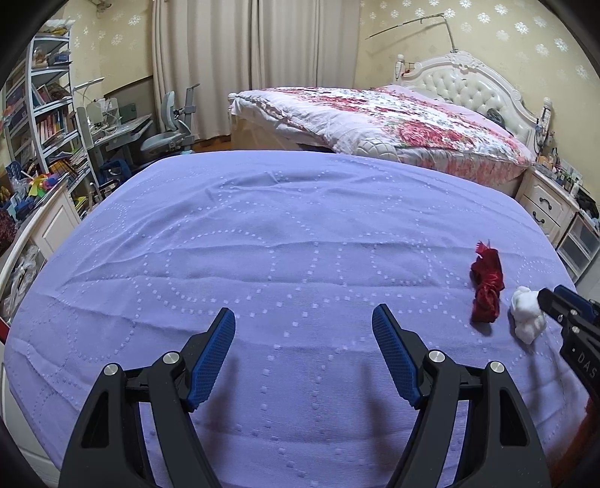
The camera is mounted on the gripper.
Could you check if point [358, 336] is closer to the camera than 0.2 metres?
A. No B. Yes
B
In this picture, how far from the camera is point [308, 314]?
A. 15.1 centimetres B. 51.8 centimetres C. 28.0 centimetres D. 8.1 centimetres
A
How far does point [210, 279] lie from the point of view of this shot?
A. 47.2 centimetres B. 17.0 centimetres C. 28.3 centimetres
B
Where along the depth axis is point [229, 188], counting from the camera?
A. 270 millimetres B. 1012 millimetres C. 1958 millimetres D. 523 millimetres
A
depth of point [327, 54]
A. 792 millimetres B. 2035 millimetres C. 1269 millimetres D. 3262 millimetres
B
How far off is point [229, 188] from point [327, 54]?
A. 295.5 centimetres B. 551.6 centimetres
A
